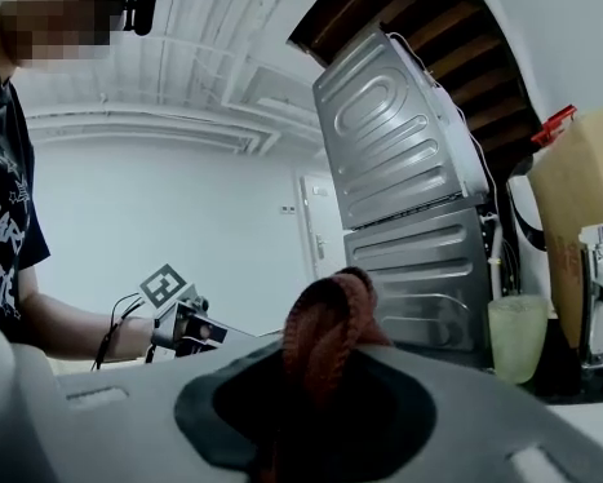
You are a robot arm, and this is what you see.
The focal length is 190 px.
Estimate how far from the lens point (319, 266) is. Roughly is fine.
The z-distance from the camera to point (319, 266) is 2.5 m.
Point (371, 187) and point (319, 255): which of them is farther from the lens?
As for point (371, 187) and point (319, 255), the farther away is point (319, 255).
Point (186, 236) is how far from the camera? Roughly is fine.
Point (186, 236) is at a depth of 1.7 m.
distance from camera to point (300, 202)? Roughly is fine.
Relative to the camera, point (300, 202) sits at a depth of 2.6 m.
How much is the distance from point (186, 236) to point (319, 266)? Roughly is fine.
Measured point to point, point (186, 236) and point (319, 266) are 1.6 m apart.
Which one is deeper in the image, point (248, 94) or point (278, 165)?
Checking point (278, 165) against point (248, 94), the farther from the camera turns out to be point (278, 165).
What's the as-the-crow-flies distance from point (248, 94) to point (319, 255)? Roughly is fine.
The real-world distance between point (248, 94) and point (319, 255) is approximately 2.0 m.
